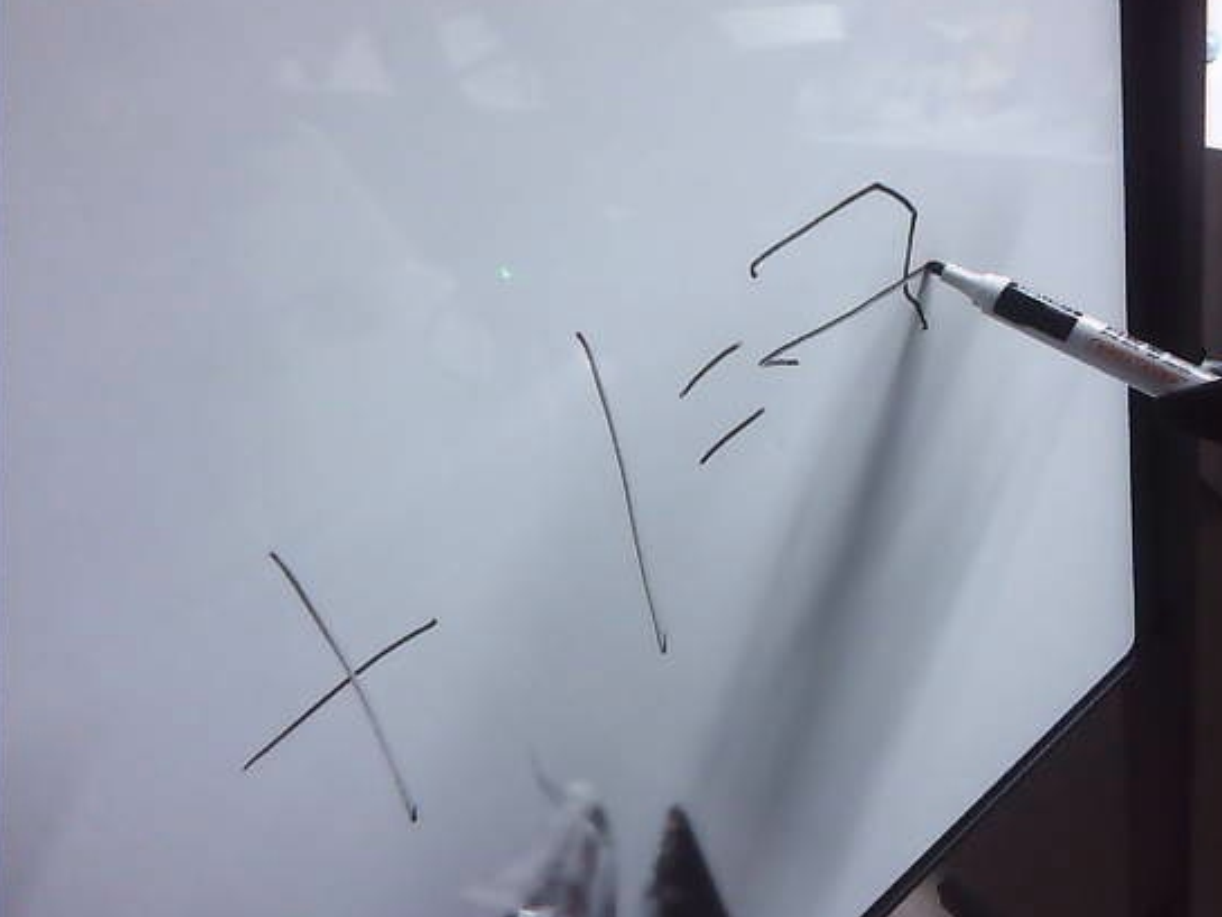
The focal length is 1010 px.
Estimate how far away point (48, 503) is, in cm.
22.6
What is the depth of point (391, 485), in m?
0.275
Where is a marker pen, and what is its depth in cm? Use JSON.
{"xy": [1077, 335], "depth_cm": 34.4}
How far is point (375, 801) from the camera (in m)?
0.306
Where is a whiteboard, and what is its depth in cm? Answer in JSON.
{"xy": [339, 158], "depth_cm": 24.0}
